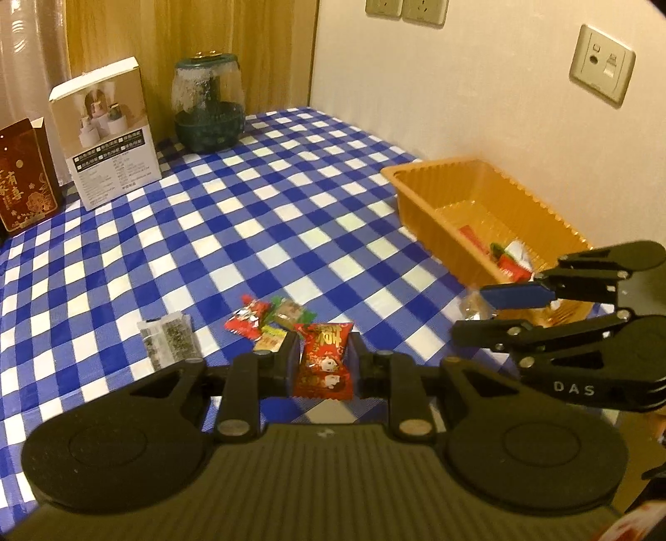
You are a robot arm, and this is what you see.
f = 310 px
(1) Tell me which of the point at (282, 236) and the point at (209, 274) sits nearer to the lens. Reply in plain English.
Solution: the point at (209, 274)
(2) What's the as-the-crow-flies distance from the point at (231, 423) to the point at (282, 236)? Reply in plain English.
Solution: Roughly 29.6 cm in a straight line.
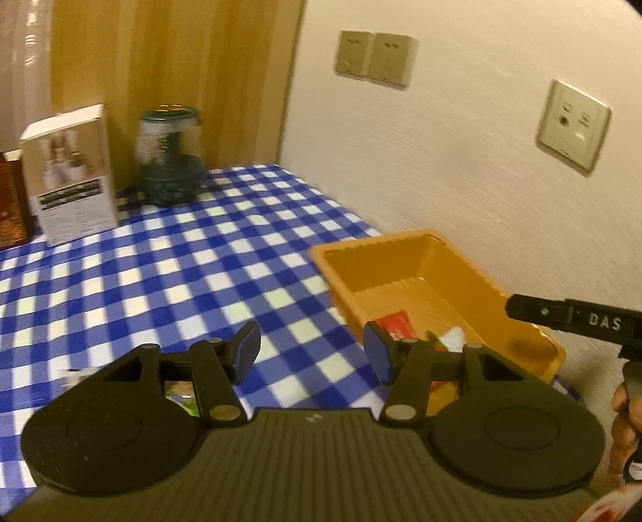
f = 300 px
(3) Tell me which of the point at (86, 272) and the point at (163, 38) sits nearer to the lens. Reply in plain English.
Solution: the point at (86, 272)
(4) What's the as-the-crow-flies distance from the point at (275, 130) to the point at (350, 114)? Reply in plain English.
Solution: Roughly 22.3 cm in a straight line.
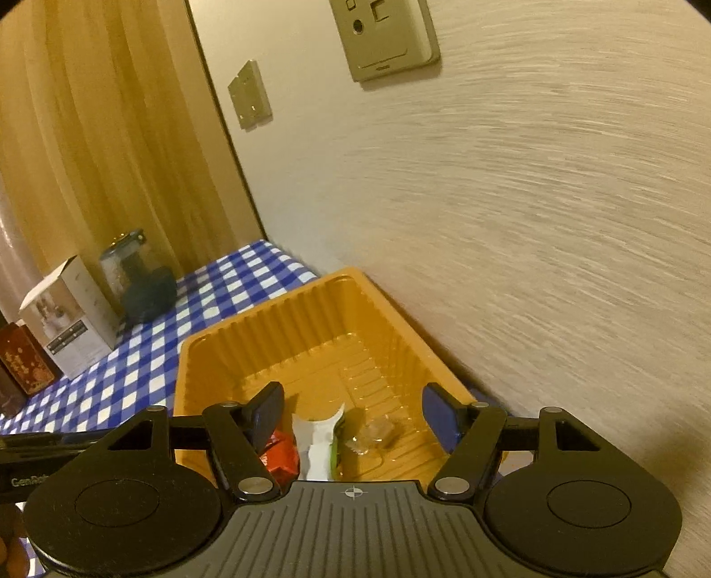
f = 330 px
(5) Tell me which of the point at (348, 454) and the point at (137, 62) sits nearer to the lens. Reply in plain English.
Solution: the point at (348, 454)
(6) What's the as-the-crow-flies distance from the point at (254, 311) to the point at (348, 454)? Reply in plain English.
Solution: Roughly 18.2 cm in a straight line.
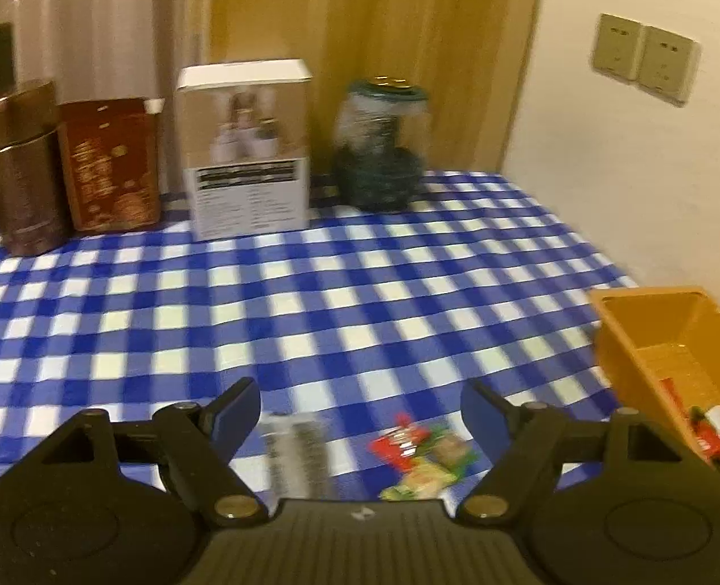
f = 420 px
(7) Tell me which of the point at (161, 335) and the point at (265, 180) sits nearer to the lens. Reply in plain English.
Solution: the point at (161, 335)
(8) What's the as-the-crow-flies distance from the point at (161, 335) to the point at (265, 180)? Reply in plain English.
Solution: Roughly 20.3 cm in a straight line.
